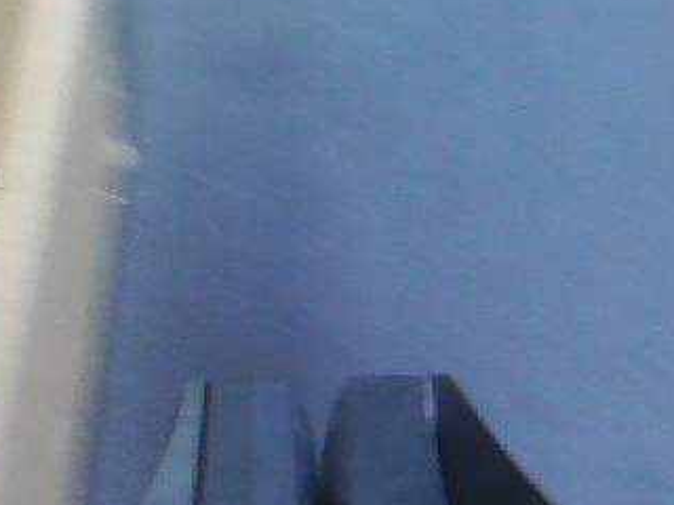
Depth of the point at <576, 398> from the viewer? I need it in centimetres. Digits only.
45.9
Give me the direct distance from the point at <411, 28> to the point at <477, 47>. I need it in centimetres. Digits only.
3.4
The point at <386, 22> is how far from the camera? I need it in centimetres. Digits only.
51.9
